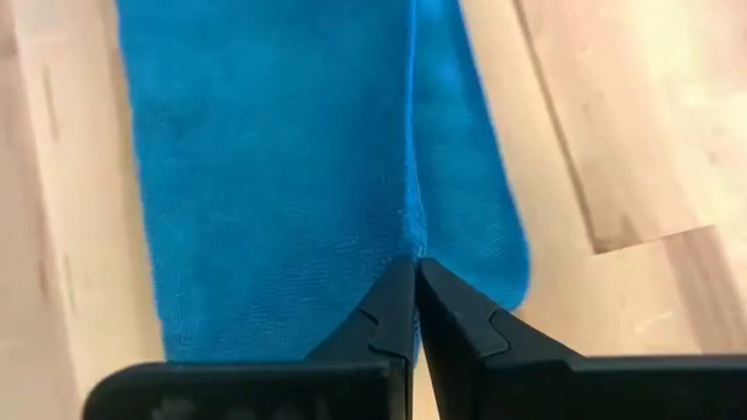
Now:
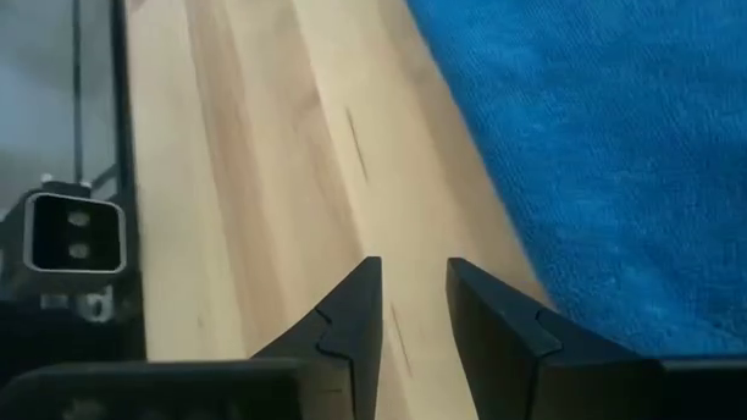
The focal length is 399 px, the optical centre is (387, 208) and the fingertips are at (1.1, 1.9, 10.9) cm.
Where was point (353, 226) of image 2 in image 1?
[40, 187]
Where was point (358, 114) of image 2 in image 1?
[55, 73]
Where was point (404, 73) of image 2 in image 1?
[105, 45]
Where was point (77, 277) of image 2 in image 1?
out of view
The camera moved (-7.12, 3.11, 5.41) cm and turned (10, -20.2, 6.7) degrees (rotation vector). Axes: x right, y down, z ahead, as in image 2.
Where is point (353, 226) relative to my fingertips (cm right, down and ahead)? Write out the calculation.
Match in image 1: (40, 187)
Lens distortion: small
With the camera's turn undone = (40, 187) rotated by (-10, 20.2, -6.7) degrees = (236, 281)
Shift in x = 236 - 353 = -117 px
Pixels from centre = 236 - 387 = -151 px
Depth = (focal length × move right - pixels from centre × move ahead) / shift = (399 × (-7.12) - (-151) × 5.41) / (-117) = (-2840.88 - (-816.91)) / (-117) = -2023.97 / (-117) = 17.3 cm
Right of the camera = (x - centre x) × depth / focal length = (353 - 387) × 17.3 / 399 = -1.5 cm
Down from the camera = (y - centre y) × depth / focal length = (226 - 208) × 17.3 / 399 = 0.8 cm
From the fingertips = (right, down, depth) - fingertips = (-1.5, 0.8, 17.3) - (1.1, 1.9, 10.9) = (-2.6, -1.1, 6.4) cm
If I closed now, would that point be between the fingertips? no
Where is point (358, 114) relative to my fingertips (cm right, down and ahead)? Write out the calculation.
Match in image 1: (55, 73)
Lens distortion: small
With the camera's turn undone = (55, 73) rotated by (-10, 20.2, -6.7) degrees = (245, 189)
Shift in x = 245 - 358 = -113 px
Pixels from centre = 245 - 387 = -142 px
Depth = (focal length × move right - pixels from centre × move ahead) / shift = (399 × (-7.12) - (-142) × 5.41) / (-113) = (-2840.88 - (-768.22)) / (-113) = -2072.66 / (-113) = 18.3 cm
Right of the camera = (x - centre x) × depth / focal length = (358 - 387) × 18.3 / 399 = -1.3 cm
Down from the camera = (y - centre y) × depth / focal length = (114 - 208) × 18.3 / 399 = -4.3 cm
From the fingertips = (right, down, depth) - fingertips = (-1.3, -4.3, 18.3) - (1.1, 1.9, 10.9) = (-2.4, -6.2, 7.4) cm
If I closed now, would that point be between the fingertips? no
